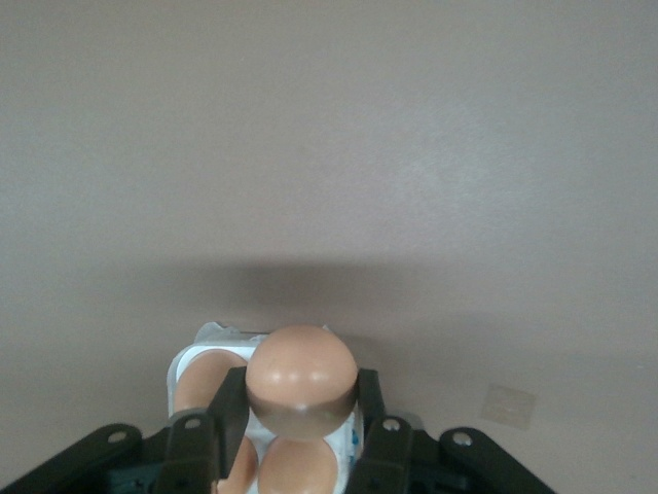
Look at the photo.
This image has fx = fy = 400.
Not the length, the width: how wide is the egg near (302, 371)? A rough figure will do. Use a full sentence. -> A grasp on the egg near (302, 371) requires a jaw opening of about 4 cm.
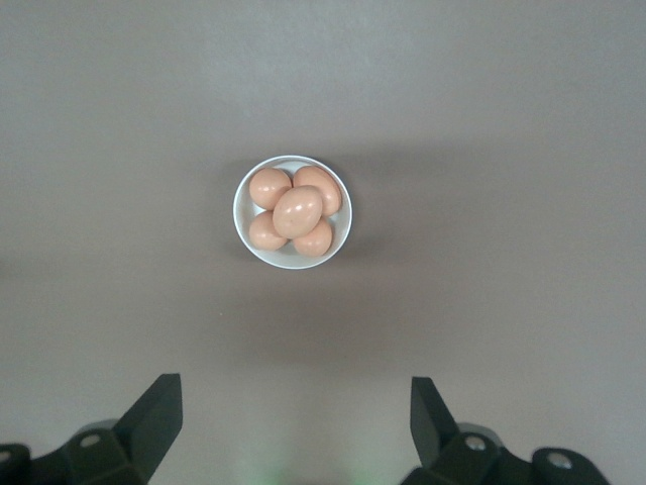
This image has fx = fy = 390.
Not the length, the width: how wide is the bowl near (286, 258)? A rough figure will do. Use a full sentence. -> A grasp on the bowl near (286, 258) requires a jaw opening of about 12 cm.
